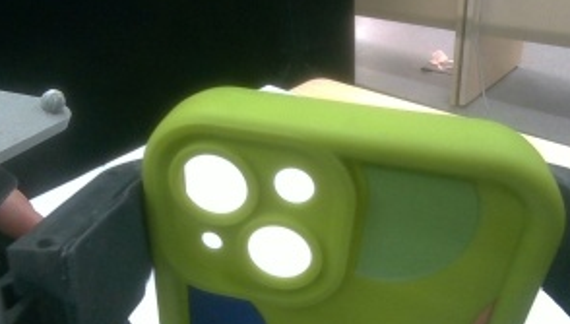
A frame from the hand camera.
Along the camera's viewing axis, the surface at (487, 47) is 1.71 m out.
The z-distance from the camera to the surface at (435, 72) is 2.08 m.
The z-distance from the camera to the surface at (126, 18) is 1.07 m.
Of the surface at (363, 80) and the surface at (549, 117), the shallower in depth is the surface at (549, 117).
